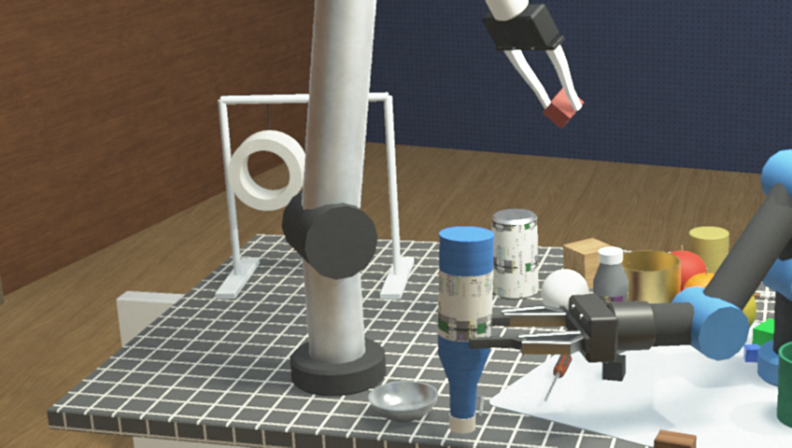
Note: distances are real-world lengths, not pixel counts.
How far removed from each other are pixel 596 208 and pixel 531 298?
2846mm

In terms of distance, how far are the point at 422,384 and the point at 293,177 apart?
47.6cm

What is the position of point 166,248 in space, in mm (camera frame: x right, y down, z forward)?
(-778, 84, 4612)

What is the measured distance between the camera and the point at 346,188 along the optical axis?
165.8 cm

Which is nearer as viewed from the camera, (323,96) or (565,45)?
(323,96)

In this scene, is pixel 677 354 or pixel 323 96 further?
pixel 677 354

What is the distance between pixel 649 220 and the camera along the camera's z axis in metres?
4.633

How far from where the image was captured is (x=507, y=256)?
197.4cm

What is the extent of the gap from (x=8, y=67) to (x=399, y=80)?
1.959 metres

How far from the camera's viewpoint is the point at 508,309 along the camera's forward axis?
1.581 meters

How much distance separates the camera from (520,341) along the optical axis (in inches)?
58.43

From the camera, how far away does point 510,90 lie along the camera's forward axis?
17.983 feet

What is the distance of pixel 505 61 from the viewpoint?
214.69 inches

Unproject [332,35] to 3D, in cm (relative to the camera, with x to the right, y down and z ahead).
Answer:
(-7.4, -22.3, 160.6)

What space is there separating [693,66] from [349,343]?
365.8cm

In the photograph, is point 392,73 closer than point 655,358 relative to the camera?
No

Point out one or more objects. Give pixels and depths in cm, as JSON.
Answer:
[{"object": "block", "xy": [560, 109], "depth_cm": 175.3}, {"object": "bowl", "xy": [403, 399], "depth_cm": 167.0}]

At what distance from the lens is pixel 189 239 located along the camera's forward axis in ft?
15.411
